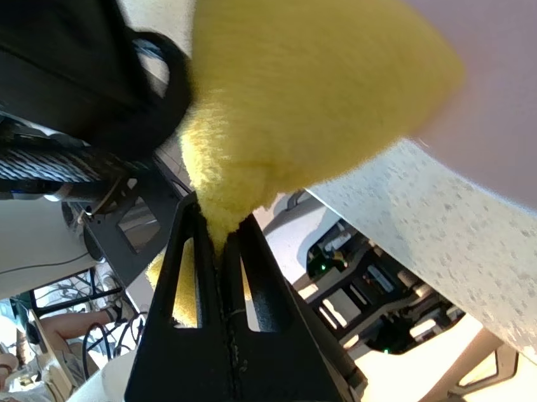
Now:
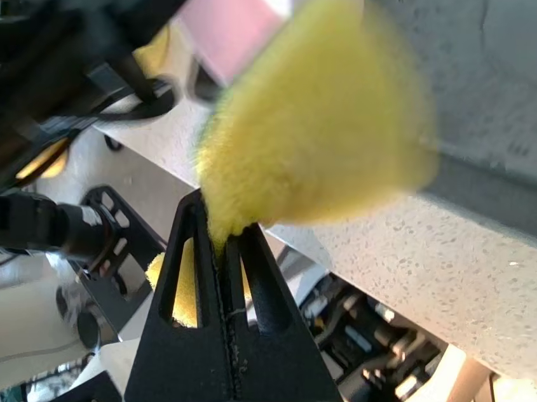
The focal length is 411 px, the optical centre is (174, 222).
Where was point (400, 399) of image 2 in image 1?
[414, 340]
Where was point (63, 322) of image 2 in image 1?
[70, 231]
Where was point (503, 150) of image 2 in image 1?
out of view
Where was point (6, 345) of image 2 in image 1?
[13, 255]
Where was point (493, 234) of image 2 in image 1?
out of view
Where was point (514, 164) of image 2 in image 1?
out of view
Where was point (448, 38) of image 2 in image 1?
out of view
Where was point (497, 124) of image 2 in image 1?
out of view
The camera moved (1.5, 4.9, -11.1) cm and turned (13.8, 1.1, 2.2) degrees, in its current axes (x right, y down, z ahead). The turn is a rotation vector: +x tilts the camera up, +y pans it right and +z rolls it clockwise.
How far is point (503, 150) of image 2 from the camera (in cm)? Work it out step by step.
Same point in image 1: out of view, so can't triangulate
Depth ≈ 44.1 cm
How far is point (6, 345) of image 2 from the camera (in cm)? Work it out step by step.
Same point in image 1: (13, 255)
Lens distortion: small
Corrected for the turn = (13, 255) rotated by (-13.8, -1.1, -2.2) degrees = (-2, 366)
Disparity in y = 366 - 345 = 21 px
Pixels from centre = 366 - 222 = 144 px
Depth = (focal length * move down - pixels from centre * move ahead) / disparity = (411 * 4.9 - 144 * (-11.1)) / 21 = (2013.9 - (-1598.4)) / 21 = 3612.3 / 21 = 172.0 cm
